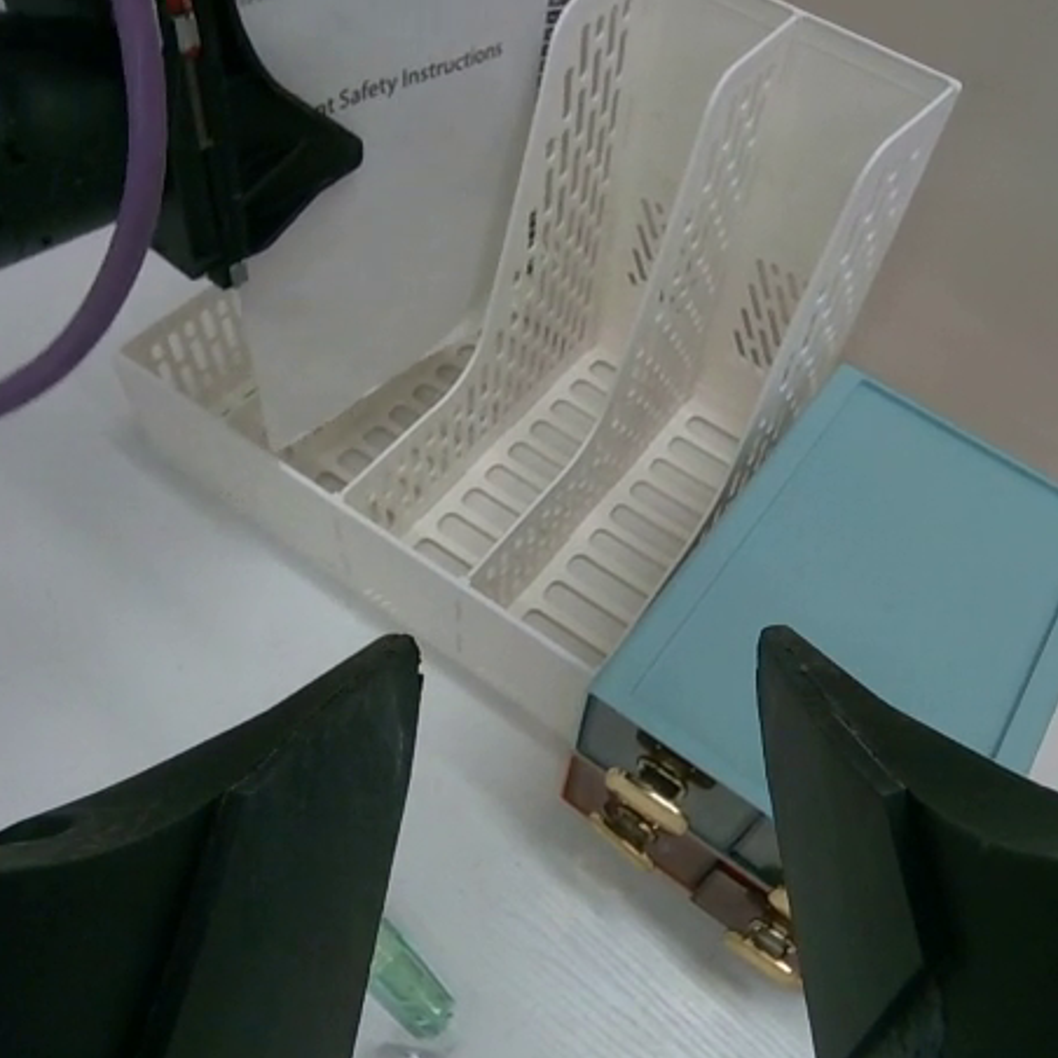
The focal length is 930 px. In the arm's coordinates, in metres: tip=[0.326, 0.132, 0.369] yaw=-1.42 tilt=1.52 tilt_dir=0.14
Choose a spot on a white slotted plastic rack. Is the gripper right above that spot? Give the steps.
White slotted plastic rack: pixel (726, 148)
Going straight down, the gripper lands at: (501, 1018)
Gap right in the picture ≈ 0.071 m
Gap up in the picture ≈ 0.322 m
Picture right, in the arm's axes = (cos(yaw), sin(yaw)) = (cos(-1.42), sin(-1.42)) = (0.150, -0.989)
Picture up, in the arm's axes = (-sin(yaw), cos(yaw)) = (0.989, 0.150)
Move = gap right × picture right + gap up × picture up = 0.071 × (0.150, -0.989) + 0.322 × (0.989, 0.150) = (0.329, -0.022) m
Goal = tip + move = (0.326, 0.132) + (0.329, -0.022) = (0.655, 0.110) m
Distance to move = √(0.329² + (-0.022)²) = 0.330 m
Lined up (within 0.02 m)? 0.330 ≥ 0.02, so no
